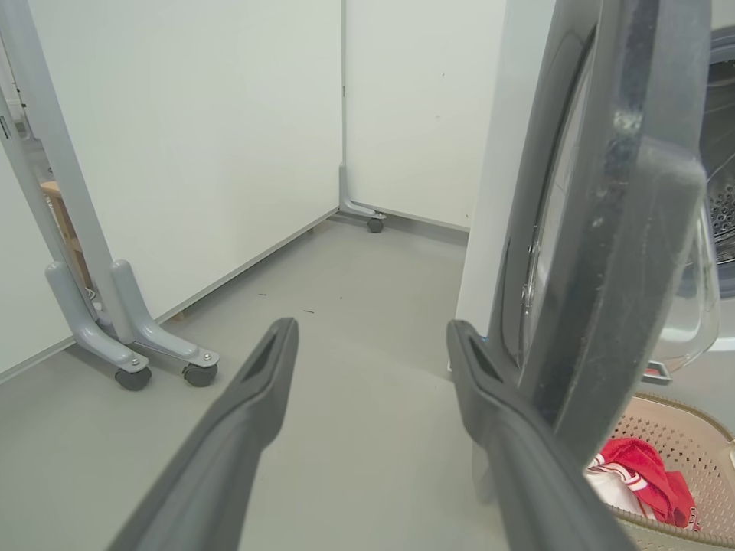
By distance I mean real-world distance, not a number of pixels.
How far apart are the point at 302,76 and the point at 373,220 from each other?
49.0 centimetres

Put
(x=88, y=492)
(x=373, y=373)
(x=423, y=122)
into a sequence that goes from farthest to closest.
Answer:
1. (x=423, y=122)
2. (x=373, y=373)
3. (x=88, y=492)

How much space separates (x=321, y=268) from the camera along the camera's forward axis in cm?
108.8

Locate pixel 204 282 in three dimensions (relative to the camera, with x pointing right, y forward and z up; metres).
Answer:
(-0.396, 0.915, -0.018)

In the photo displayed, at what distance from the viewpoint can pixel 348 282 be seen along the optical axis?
103.8cm

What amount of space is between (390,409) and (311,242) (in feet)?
2.280

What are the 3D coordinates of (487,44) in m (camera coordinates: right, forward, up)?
(0.282, 0.878, 0.544)

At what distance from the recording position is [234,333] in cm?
79.9

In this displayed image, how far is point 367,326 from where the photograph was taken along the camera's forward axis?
2.903ft

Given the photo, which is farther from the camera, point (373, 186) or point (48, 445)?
point (373, 186)

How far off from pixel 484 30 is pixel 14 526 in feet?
3.965

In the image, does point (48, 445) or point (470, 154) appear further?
point (470, 154)

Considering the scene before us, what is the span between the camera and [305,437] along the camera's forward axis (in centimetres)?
60.6

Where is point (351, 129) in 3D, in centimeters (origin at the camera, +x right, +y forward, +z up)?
(-4.9, 116.7, 44.9)

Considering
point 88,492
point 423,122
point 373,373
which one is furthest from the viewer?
point 423,122

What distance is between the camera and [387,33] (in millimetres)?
992

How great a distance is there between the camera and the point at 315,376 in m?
0.729

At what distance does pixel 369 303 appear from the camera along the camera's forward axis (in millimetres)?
963

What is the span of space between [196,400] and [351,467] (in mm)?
286

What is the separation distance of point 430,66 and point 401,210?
1.317 feet

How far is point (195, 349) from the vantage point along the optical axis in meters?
0.699

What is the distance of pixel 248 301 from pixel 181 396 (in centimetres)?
30.7

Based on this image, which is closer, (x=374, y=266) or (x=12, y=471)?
(x=12, y=471)
